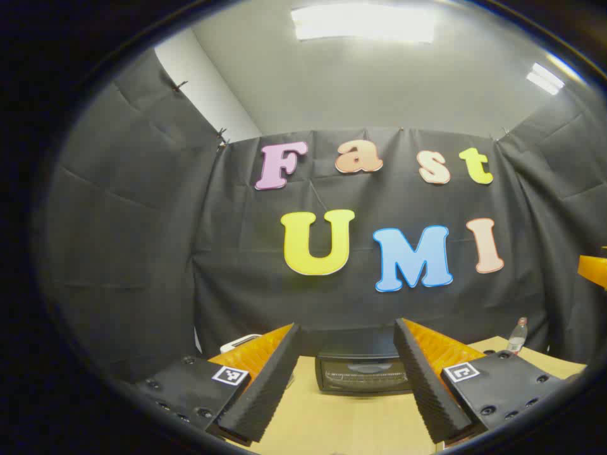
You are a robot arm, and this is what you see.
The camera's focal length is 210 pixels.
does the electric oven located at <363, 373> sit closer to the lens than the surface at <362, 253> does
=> Yes.
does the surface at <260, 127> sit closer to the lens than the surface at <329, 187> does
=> No.
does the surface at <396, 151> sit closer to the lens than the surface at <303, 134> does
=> Yes.
